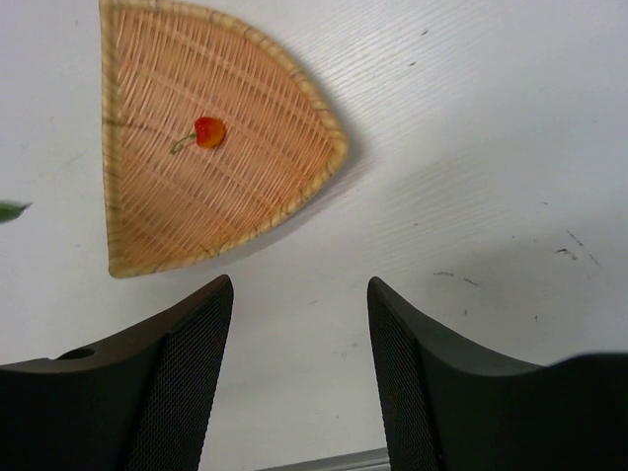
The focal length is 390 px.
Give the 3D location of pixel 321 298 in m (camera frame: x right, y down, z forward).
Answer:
(0.007, 0.057, 0.347)

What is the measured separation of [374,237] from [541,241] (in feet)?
0.40

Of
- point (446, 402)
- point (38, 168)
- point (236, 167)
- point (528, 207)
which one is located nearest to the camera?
point (446, 402)

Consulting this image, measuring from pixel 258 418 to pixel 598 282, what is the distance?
1.091 ft

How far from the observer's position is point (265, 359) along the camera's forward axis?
381 mm

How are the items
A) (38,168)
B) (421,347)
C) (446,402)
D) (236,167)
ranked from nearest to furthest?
(446,402)
(421,347)
(236,167)
(38,168)

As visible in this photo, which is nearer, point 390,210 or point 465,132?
point 465,132

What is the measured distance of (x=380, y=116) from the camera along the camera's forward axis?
0.30 metres

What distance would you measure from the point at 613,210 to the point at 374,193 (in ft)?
0.54

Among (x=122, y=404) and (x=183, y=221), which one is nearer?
(x=122, y=404)

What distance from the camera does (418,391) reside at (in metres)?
0.08

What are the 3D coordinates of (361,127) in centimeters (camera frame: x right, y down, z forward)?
(3.7, -8.4, 30.3)

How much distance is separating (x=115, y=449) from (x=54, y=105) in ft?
1.41

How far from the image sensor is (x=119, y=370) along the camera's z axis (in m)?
0.06

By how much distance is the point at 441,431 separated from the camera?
0.209ft

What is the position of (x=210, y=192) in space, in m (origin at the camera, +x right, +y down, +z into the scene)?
(-0.091, -0.038, 0.343)

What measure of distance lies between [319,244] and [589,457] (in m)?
0.30

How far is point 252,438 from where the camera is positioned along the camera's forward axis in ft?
1.34

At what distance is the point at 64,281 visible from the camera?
1.453 ft

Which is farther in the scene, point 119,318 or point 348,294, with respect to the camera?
point 119,318

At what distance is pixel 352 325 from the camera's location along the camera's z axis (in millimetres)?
343

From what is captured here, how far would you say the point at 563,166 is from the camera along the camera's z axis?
266 millimetres

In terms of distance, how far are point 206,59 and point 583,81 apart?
0.28 metres
